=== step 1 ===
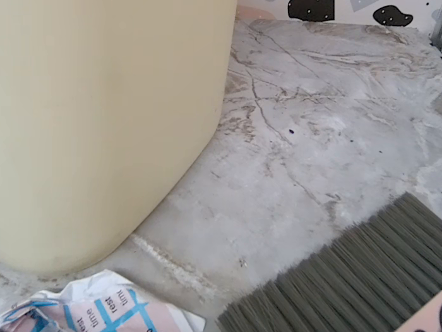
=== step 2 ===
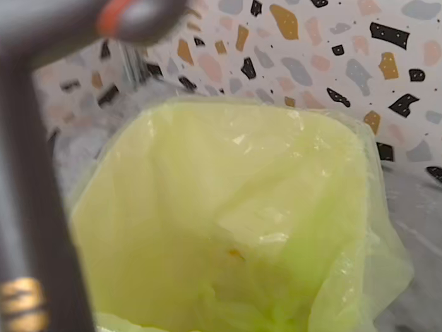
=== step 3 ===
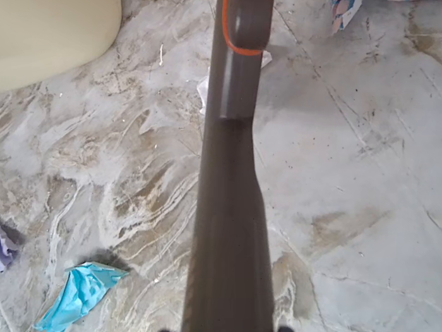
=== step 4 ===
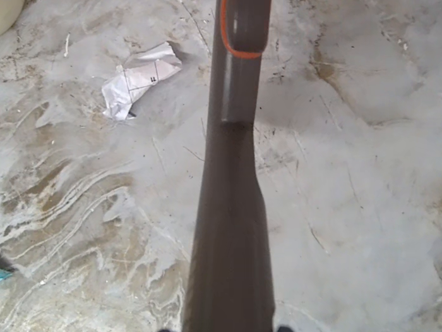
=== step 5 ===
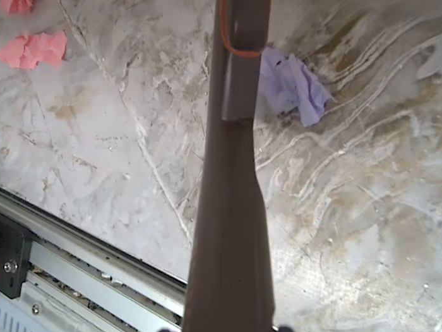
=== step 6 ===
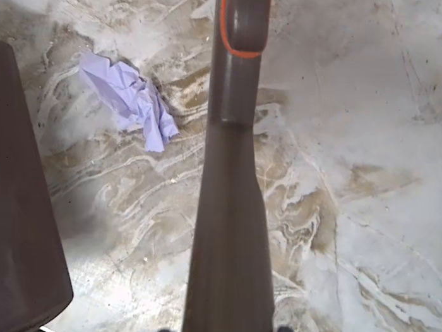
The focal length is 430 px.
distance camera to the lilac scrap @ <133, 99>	316 mm
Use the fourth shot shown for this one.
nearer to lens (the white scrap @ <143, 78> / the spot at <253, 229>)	the spot at <253, 229>
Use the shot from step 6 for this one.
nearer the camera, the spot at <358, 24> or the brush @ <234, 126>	the brush @ <234, 126>
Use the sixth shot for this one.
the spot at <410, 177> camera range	331 mm
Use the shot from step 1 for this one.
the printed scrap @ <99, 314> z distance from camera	212 mm
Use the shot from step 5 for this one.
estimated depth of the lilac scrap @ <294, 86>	306 mm
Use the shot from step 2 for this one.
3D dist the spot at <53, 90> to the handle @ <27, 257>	757 mm
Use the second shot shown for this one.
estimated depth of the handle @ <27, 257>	101 mm
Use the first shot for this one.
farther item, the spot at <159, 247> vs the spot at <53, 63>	the spot at <159, 247>
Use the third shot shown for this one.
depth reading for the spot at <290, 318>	328 mm
